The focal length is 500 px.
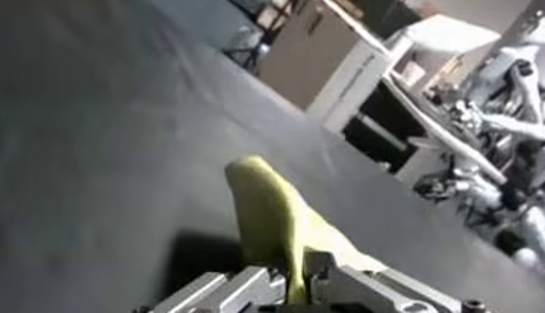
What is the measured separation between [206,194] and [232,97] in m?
0.200

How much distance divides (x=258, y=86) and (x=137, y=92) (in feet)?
0.733

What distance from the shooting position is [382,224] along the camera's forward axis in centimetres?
47.5

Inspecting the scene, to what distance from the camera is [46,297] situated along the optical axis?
193 mm

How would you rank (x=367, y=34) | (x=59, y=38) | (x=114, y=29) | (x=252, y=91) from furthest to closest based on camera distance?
(x=367, y=34) > (x=252, y=91) > (x=114, y=29) > (x=59, y=38)

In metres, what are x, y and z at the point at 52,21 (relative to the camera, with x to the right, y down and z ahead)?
(-0.179, -0.109, 0.399)

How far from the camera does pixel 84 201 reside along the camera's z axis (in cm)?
25.0

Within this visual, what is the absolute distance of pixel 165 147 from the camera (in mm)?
345

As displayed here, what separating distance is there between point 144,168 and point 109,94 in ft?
0.269

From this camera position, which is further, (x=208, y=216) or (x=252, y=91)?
(x=252, y=91)

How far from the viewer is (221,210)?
1.057 feet

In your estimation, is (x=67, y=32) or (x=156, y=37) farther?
(x=156, y=37)

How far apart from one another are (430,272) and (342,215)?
0.324 feet

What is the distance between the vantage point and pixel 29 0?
1.329 feet

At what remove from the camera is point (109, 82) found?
0.374m

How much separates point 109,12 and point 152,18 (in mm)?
70

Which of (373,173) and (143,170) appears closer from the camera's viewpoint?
(143,170)

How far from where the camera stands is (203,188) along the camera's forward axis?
1.079 ft

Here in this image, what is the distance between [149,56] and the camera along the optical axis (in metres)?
0.464

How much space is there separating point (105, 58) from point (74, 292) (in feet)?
0.818

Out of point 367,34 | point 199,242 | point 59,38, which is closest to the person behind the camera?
point 199,242

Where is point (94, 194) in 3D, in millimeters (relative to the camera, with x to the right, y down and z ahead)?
(-93, 20, 259)

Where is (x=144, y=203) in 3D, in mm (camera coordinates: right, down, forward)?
(-72, 26, 280)
